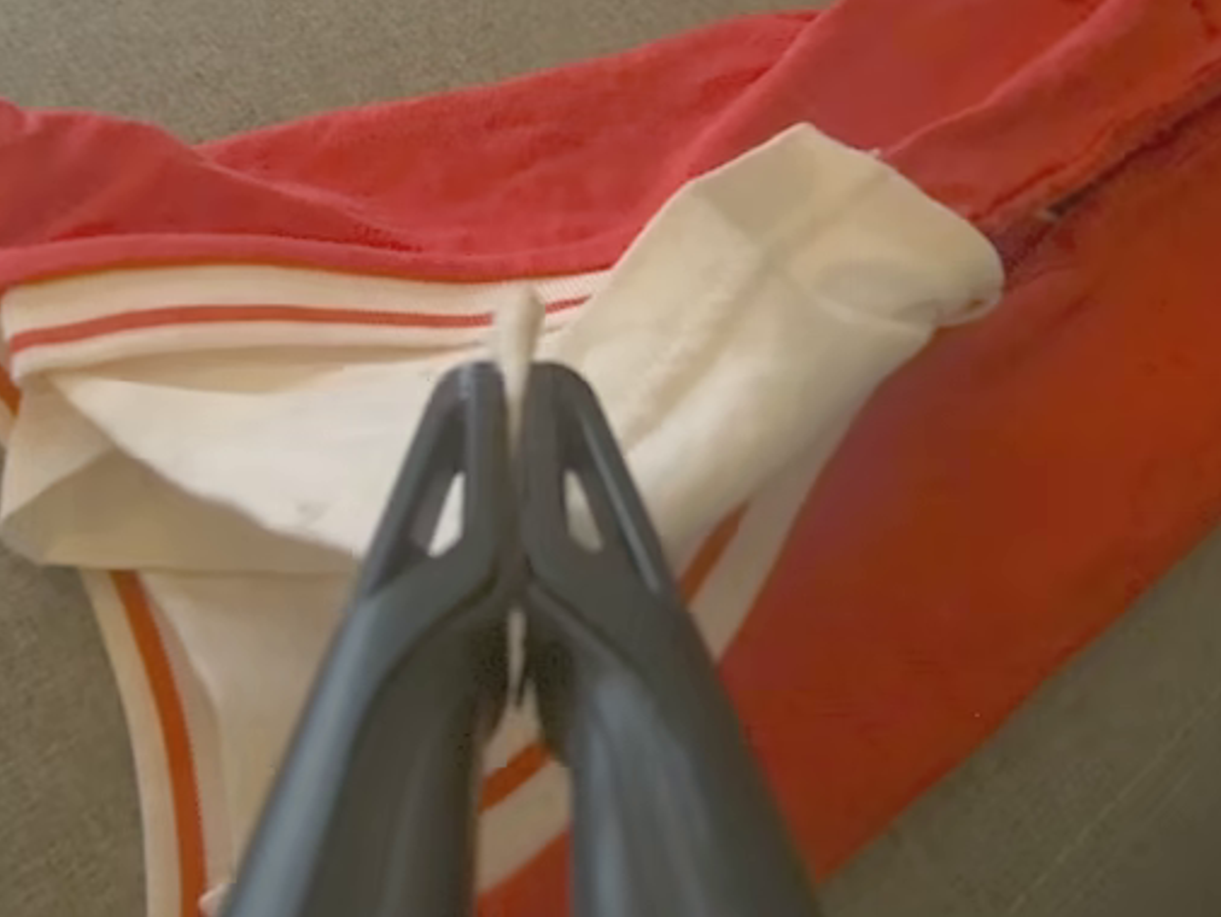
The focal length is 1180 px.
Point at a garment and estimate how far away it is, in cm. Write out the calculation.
Pixel: (1079, 129)
Opposite edges: (703, 29), (905, 802)
Size in pixels = sqrt((905 - 703)**2 + (802 - 29)**2) = 799 px
True size ~ 16.4 cm
Depth = focal length * true size / size in pixels = 1180 * 16.4 / 799 = 24.2 cm
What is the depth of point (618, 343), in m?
0.161
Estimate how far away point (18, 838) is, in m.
0.162
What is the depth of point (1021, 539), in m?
0.220
